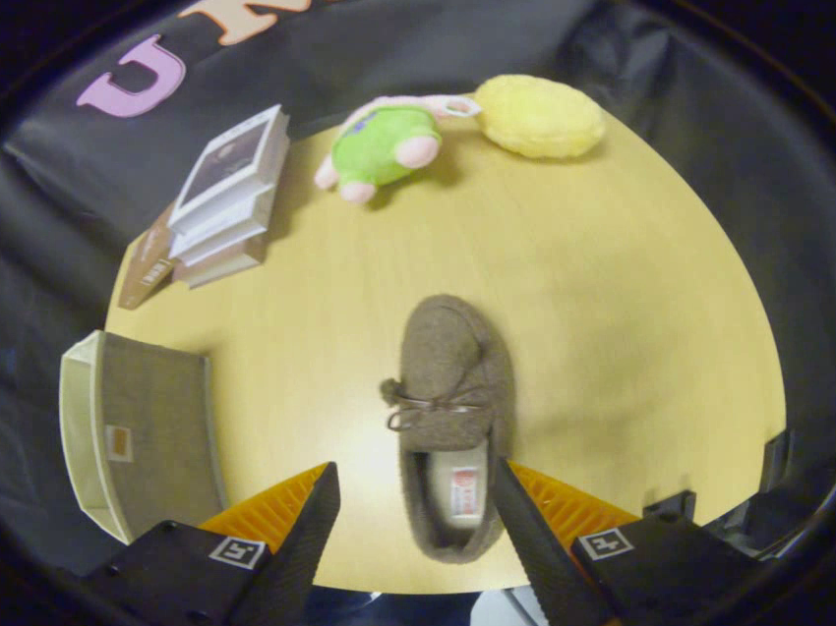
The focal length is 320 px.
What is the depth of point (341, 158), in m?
0.31
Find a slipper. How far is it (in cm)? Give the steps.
Position in the image: (451, 396)
Endpoints: (390, 428), (511, 428)
Span in pixels = 511 - 390 = 121 px
Real span ≈ 8.6 cm
Depth = focal length · real span / span in pixels = 320 · 8.6 / 121 = 22.7 cm
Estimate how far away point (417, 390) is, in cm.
22.5
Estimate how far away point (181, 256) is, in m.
0.37
